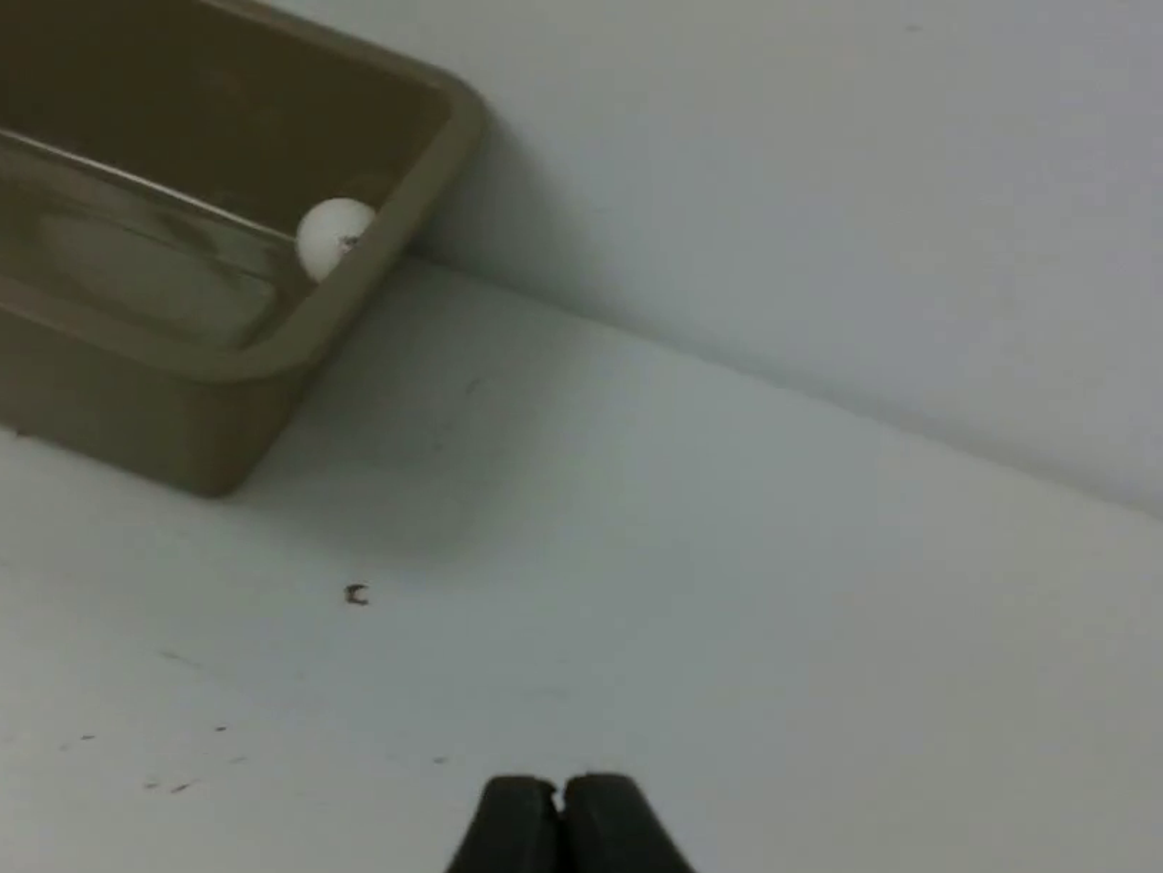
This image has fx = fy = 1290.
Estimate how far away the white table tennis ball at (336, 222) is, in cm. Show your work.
Actual span ~ 3.6 cm
Edges: (301, 262), (356, 200)
Apparent span = sqrt((356 - 301)**2 + (262 - 200)**2) = 83 px
Depth = focal length * actual span / apparent span = 1290 * 3.6 / 83 = 56.0 cm
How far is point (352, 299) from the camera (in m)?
0.433
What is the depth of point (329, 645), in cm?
44.5
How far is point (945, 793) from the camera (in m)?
0.450
